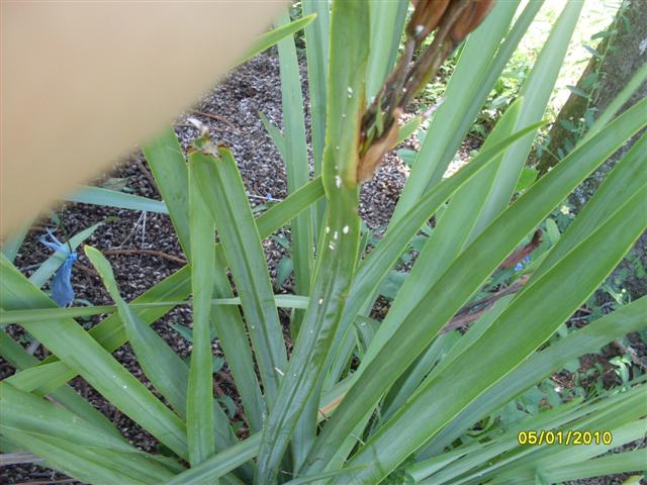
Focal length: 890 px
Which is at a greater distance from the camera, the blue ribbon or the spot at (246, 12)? The blue ribbon
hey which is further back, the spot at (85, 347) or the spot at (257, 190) The spot at (257, 190)
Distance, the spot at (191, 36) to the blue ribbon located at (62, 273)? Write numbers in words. Fifty-one centimetres
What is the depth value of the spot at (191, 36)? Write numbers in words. Fifty-eight centimetres
